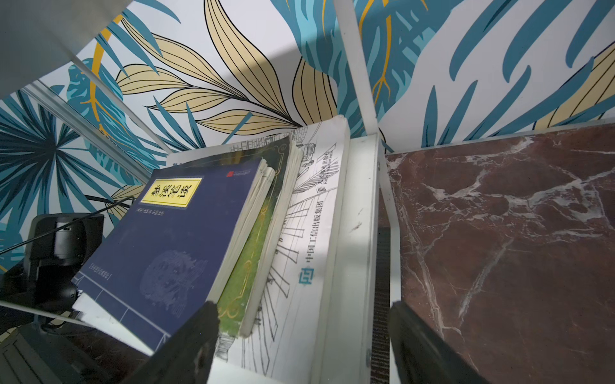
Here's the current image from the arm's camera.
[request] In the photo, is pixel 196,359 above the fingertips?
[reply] No.
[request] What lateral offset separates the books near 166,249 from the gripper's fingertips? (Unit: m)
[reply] Left by 0.11 m.
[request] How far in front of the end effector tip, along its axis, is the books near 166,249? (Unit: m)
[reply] 0.07 m.
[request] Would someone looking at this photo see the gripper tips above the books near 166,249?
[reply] No.
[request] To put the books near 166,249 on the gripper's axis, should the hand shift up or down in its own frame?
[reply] Down.
